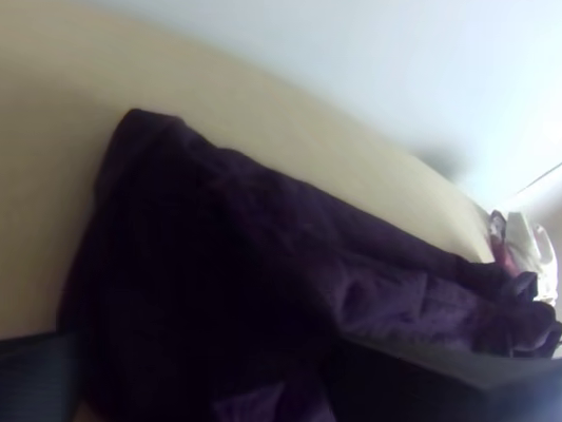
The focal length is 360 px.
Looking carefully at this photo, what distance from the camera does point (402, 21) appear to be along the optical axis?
43.0 cm

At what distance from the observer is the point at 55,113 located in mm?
146

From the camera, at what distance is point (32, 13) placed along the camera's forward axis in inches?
6.54

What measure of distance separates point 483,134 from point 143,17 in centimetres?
72.2

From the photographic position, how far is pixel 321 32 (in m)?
0.423

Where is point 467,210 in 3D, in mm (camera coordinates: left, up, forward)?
(-349, 8, 613)

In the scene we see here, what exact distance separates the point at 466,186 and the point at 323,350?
99.7cm

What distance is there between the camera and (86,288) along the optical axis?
111mm

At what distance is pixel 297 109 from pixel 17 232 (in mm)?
251

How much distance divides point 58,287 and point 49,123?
8.1 centimetres

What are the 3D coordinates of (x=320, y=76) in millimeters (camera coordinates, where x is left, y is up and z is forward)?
(-61, 191, 494)

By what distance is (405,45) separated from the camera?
47.1 cm

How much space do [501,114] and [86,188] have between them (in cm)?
80.9

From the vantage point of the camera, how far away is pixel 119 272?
118 mm

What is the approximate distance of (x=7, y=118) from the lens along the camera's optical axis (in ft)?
0.415

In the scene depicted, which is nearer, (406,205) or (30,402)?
(30,402)

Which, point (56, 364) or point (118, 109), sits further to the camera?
point (118, 109)

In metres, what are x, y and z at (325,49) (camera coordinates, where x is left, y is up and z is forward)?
(-0.067, 0.214, 0.450)

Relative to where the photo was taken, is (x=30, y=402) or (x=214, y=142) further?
(x=214, y=142)

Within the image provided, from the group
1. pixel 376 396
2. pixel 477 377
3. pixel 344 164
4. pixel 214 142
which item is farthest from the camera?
pixel 344 164

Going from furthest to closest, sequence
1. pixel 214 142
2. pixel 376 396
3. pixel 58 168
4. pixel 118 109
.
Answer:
pixel 214 142
pixel 118 109
pixel 58 168
pixel 376 396

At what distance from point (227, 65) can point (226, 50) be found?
162 mm

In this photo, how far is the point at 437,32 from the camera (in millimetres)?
454
